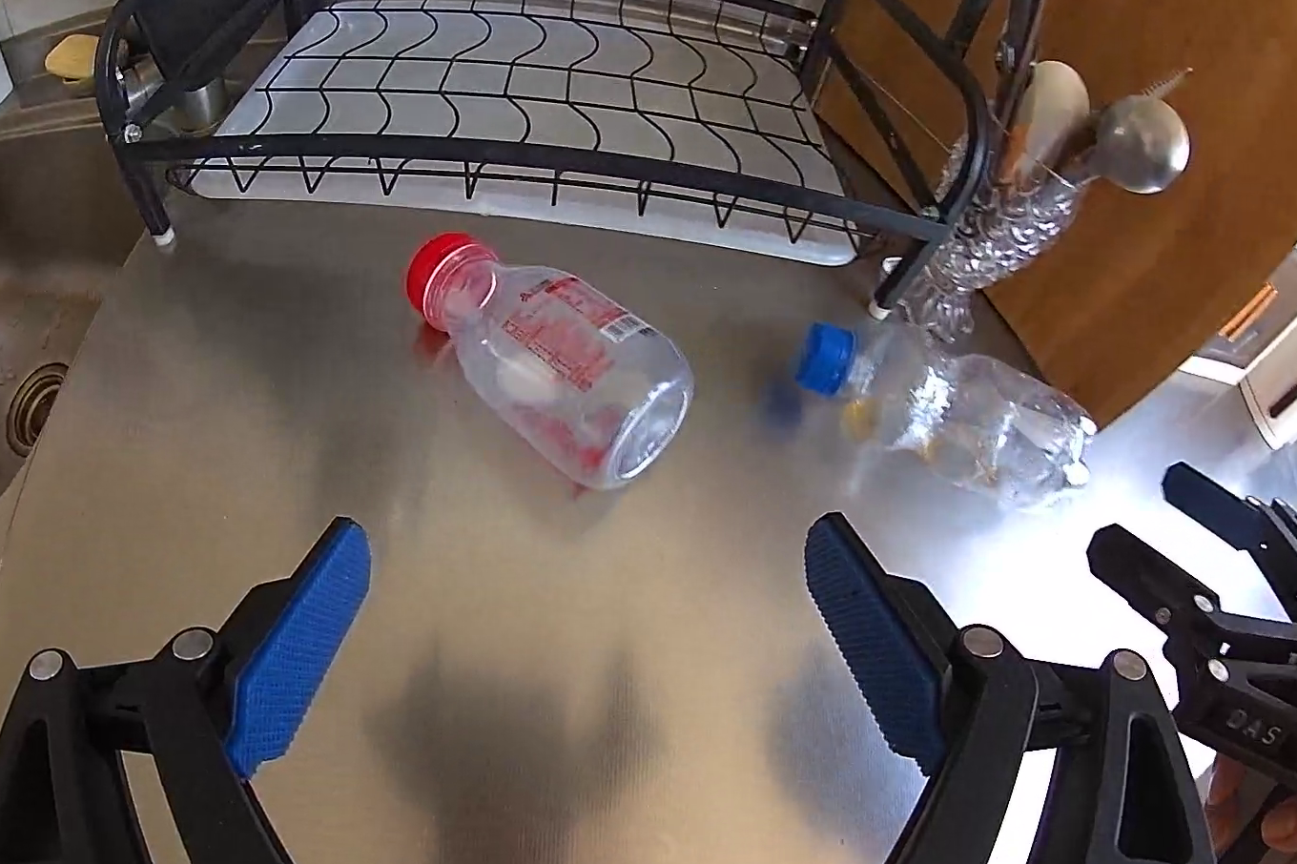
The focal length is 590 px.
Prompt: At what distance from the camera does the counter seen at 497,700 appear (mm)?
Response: 175 mm

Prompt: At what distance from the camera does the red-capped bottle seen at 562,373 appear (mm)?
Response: 184 mm

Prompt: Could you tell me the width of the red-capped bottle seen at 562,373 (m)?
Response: 0.055 m

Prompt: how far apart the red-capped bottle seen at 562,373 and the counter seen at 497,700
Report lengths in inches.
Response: 4.5 in

